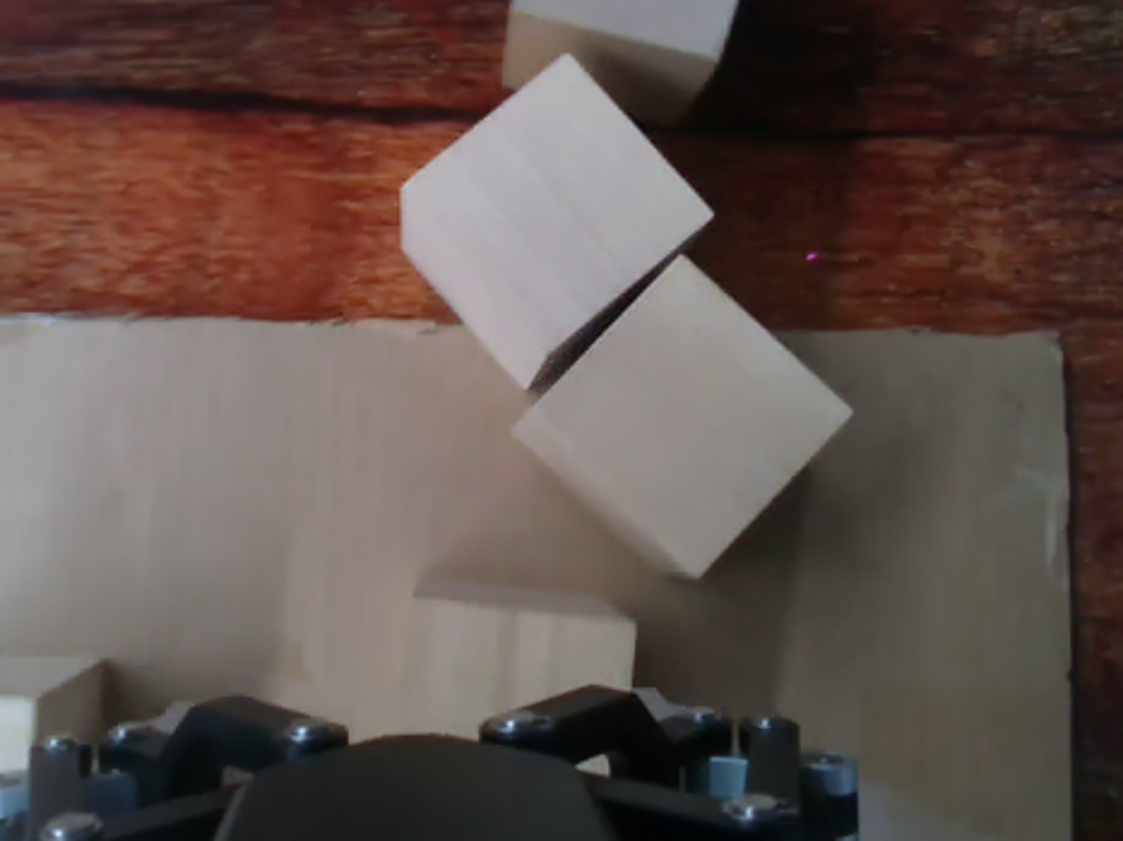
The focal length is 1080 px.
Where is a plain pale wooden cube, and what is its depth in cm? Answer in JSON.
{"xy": [643, 25], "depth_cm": 29.4}
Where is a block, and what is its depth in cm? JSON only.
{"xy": [551, 207], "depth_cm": 29.0}
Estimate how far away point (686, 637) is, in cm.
33.6
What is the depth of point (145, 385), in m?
0.34
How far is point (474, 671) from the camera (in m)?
0.28
